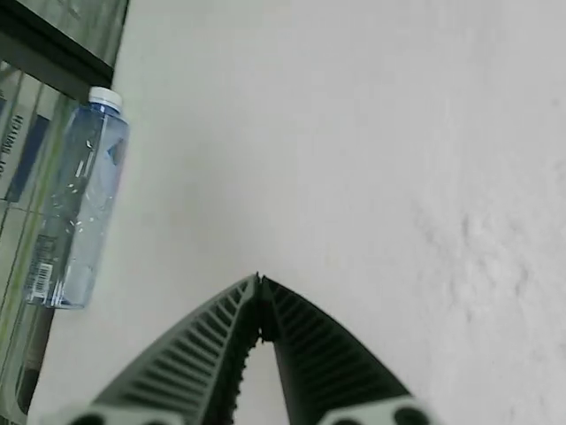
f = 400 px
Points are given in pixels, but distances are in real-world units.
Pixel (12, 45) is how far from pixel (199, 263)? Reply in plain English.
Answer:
Close to 0.288 metres.
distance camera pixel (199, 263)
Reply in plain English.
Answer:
Looks like 0.390 metres.
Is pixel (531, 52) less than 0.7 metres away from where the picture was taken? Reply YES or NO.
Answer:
YES.
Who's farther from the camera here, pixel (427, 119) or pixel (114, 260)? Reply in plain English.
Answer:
I'd go with pixel (114, 260).
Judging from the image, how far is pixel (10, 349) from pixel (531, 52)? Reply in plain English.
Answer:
Around 0.631 metres.
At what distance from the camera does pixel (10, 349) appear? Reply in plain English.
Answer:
It's roughly 0.488 metres from the lens.
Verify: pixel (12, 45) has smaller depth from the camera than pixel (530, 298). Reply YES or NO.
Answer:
NO.
